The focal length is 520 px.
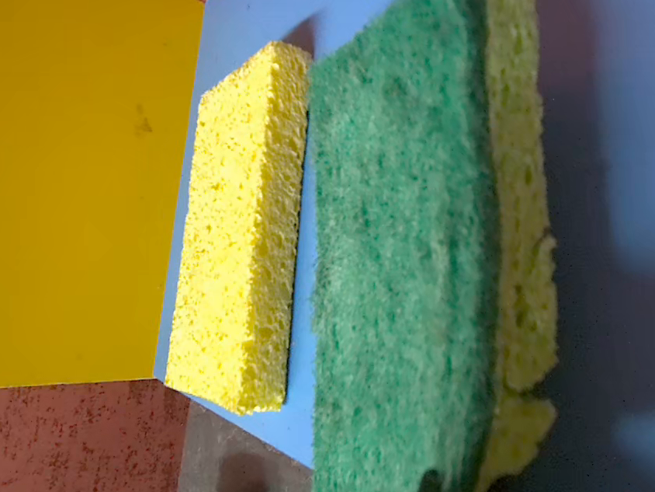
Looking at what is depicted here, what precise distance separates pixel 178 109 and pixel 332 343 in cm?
22.4

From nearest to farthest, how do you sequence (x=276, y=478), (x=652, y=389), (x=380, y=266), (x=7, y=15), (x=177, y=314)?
(x=652, y=389), (x=380, y=266), (x=177, y=314), (x=7, y=15), (x=276, y=478)

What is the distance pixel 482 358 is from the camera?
0.084 metres

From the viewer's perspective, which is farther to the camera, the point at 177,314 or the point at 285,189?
the point at 177,314

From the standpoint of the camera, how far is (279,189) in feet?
0.641

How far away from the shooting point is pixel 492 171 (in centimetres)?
8.4

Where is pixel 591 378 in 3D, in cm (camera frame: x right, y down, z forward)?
(5.0, 2.4, 9.3)

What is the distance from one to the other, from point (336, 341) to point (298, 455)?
0.069m

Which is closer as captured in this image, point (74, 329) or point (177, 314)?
point (177, 314)

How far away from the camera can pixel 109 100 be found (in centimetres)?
30.2

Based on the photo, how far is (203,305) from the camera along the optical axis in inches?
8.86

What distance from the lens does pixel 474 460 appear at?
8.4 centimetres

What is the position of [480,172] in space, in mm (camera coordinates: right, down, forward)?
(26, -12, 85)

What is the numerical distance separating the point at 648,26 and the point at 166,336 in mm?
271

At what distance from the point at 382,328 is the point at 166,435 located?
670 mm

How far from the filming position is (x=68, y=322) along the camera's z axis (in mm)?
296

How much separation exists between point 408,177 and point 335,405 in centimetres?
5.4

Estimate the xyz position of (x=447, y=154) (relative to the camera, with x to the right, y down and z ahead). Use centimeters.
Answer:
(2.2, -1.6, 9.3)

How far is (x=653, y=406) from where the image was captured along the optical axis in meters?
0.083

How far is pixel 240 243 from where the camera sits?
201 millimetres

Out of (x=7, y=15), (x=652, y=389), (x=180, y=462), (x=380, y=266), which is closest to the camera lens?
(x=652, y=389)

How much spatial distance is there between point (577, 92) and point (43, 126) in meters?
0.263

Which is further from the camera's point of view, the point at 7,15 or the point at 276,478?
the point at 276,478
